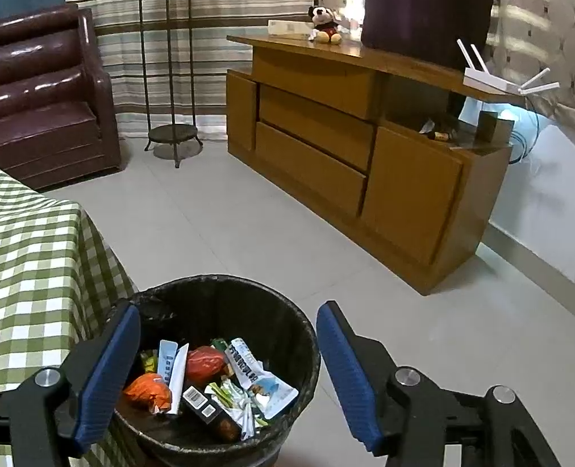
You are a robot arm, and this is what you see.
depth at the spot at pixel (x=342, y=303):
41.9 in
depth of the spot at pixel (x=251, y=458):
11.2 in
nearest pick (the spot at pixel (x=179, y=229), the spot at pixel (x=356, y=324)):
the spot at pixel (x=356, y=324)
